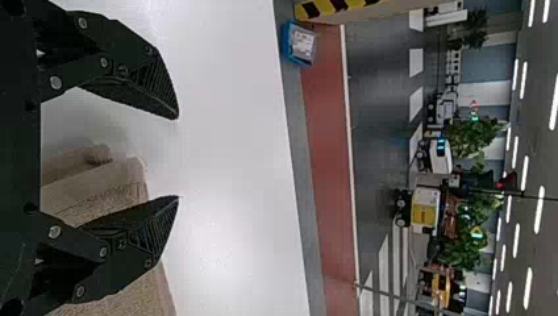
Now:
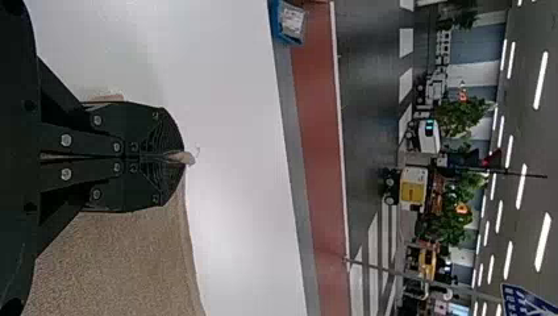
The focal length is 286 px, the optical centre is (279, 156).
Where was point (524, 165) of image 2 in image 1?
[541, 187]
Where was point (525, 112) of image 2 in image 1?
[540, 132]
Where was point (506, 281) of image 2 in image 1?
[526, 310]
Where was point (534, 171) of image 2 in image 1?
[552, 195]
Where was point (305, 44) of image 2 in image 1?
[316, 65]
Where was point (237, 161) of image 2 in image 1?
[241, 210]
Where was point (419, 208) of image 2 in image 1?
[431, 231]
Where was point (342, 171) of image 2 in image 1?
[352, 193]
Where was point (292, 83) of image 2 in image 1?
[302, 104]
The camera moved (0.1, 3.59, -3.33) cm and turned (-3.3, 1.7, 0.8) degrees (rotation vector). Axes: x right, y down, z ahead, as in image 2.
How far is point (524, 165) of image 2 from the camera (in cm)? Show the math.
Same point in image 1: (541, 187)
Lens distortion: small
Corrected for the turn = (541, 187) rotated by (3.3, -1.7, -0.8) degrees = (525, 166)
Parallax in x = 525 - 524 = 1 px, too small to triangulate
Depth ~ 716.9 cm
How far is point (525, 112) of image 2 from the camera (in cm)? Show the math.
Same point in image 1: (540, 132)
Lens distortion: small
Corrected for the turn = (540, 132) rotated by (3.3, -1.7, -0.8) degrees = (526, 113)
Parallax in x = 526 - 525 = 1 px, too small to triangulate
Depth ~ 753.3 cm
